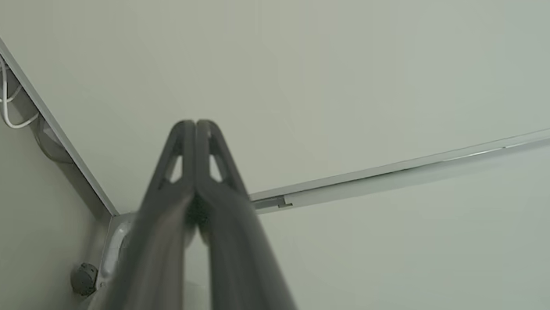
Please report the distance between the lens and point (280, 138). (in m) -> ~0.842 m.
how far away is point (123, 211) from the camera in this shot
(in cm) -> ~94.0 cm.
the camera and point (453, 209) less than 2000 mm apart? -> Yep.
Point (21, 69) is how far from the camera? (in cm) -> ~65.7 cm.
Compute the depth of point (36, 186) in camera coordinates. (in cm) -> ~75.7 cm.
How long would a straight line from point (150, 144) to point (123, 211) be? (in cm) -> ~23.6 cm.
